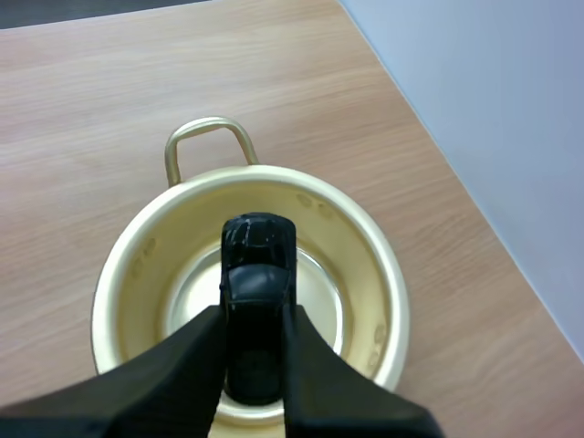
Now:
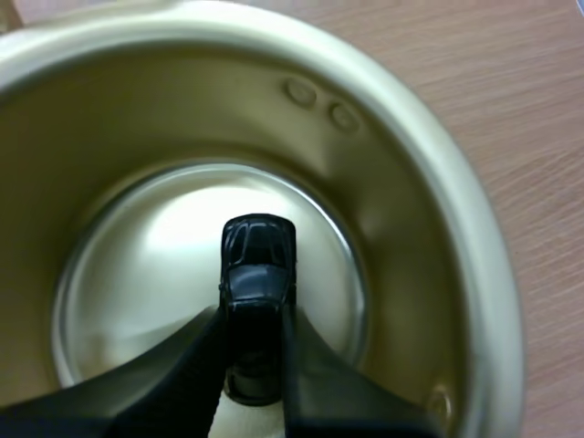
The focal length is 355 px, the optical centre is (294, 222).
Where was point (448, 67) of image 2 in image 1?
[372, 179]
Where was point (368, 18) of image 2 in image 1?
[325, 156]
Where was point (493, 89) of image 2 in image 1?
[397, 190]
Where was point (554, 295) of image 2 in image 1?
[445, 299]
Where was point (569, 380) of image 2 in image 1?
[460, 346]
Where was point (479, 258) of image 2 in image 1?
[385, 265]
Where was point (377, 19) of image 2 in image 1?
[330, 156]
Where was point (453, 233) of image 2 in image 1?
[373, 256]
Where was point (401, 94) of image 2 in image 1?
[345, 201]
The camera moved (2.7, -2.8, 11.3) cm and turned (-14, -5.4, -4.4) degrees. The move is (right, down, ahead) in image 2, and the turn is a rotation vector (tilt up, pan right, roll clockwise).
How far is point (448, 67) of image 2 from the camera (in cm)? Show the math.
Same point in image 1: (372, 179)
Lens distortion: small
Corrected for the turn = (372, 179) rotated by (14, 5.4, 4.4) degrees = (421, 92)
Disparity in x = 421 - 448 = -27 px
Pixels from centre = 421 - 294 = 127 px
Depth = (focal length * move right - pixels from centre * move ahead) / disparity = (355 * 2.7 - 127 * 11.3) / (-27) = (958.5 - 1435.1) / (-27) = -476.6 / (-27) = 17.7 cm
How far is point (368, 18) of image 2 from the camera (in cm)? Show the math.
Same point in image 1: (325, 156)
Lens distortion: small
Corrected for the turn = (325, 156) rotated by (14, 5.4, 4.4) degrees = (372, 63)
Disparity in y = 63 - 18 = 45 px
Pixels from centre = 63 - 222 = -159 px
Depth = (focal length * move down - pixels from centre * move ahead) / disparity = (355 * (-2.8) - (-159) * 11.3) / 45 = (-994 - (-1796.7)) / 45 = 802.7 / 45 = 17.8 cm
